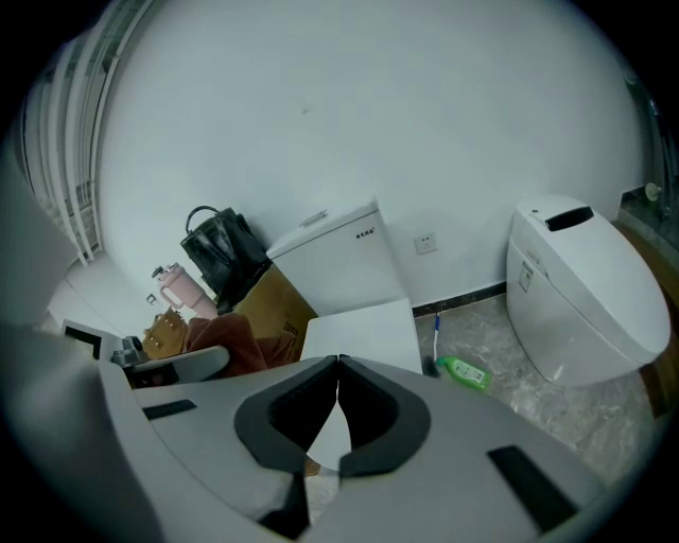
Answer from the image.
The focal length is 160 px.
Question: In this image, is pixel (x=429, y=245) over 30 cm away from the camera?
Answer: Yes

Question: Say how far the green bottle at (x=465, y=371) is from the toilet at (x=355, y=269).
Answer: About 61.5 cm apart.

Question: distance camera pixel (x=407, y=303)
Answer: About 43.7 cm.

Question: Looking at this photo, is the toilet at (x=355, y=269) or pixel (x=262, y=208) farther from where the picture was taken?
Answer: Pixel (x=262, y=208) lies farther out.

Question: Out of the green bottle at (x=465, y=371) and pixel (x=394, y=129), which is closer in?
Answer: Pixel (x=394, y=129) sits closer.

Question: How far from the camera would you say pixel (x=392, y=199) is?
Answer: 51.6 cm, roughly.

Question: What depth would a depth sensor at the camera report for pixel (x=282, y=280)?
Answer: Looks like 64.6 cm.

